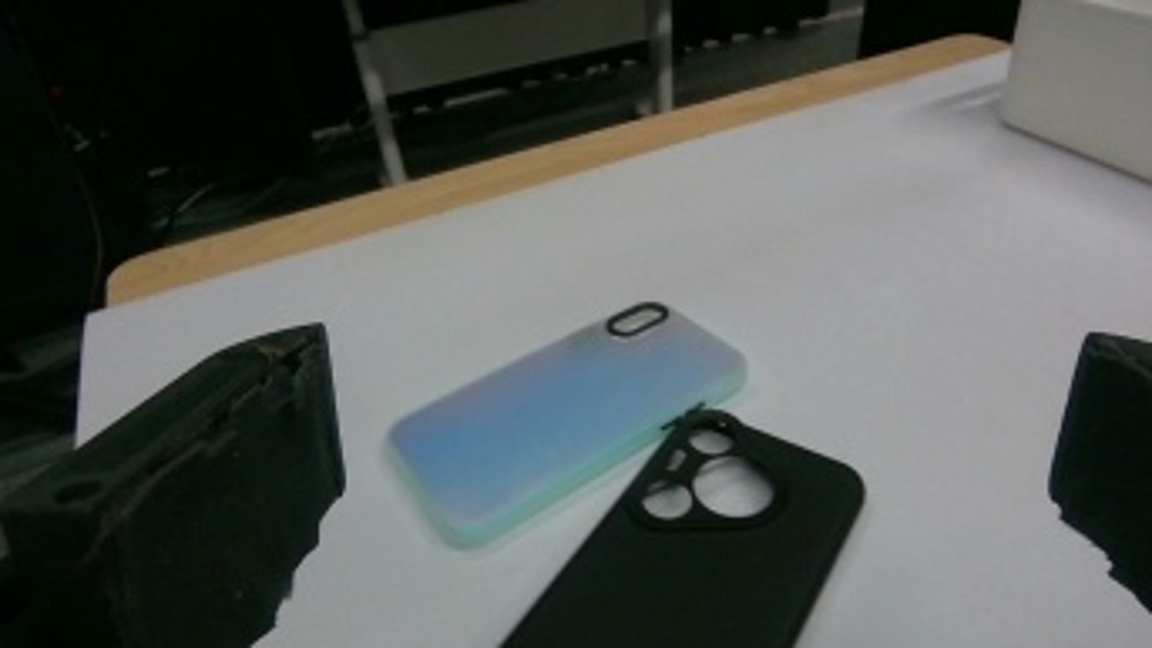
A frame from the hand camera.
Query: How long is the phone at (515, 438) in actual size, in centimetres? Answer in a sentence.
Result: Based on the photo, the length of the phone at (515, 438) is estimated at 14.4 centimetres.
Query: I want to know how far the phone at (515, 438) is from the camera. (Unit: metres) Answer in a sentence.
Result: The phone at (515, 438) has a depth from the camera of 0.293 metres.
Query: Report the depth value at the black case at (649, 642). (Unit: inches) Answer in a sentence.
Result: The black case at (649, 642) appears at a camera distance of 8.7 inches.
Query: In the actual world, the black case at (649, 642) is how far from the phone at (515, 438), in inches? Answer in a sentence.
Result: From the black case at (649, 642) to the phone at (515, 438) it is 4.0 inches.
